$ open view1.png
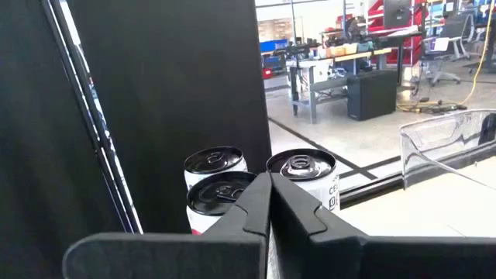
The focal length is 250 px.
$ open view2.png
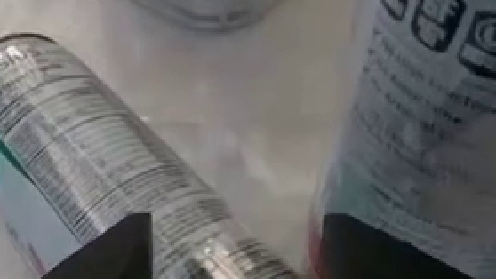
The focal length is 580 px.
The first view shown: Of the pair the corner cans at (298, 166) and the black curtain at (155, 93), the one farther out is the black curtain.
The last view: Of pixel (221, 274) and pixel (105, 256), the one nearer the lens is pixel (105, 256).
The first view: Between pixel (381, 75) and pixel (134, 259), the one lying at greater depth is pixel (381, 75).
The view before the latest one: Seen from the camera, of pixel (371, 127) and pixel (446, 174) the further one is pixel (371, 127).
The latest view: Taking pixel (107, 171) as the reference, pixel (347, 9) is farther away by 132 mm.
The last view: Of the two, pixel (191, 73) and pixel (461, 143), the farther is pixel (191, 73).
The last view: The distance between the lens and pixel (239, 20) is 286 mm.
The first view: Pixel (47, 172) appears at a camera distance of 641 mm.
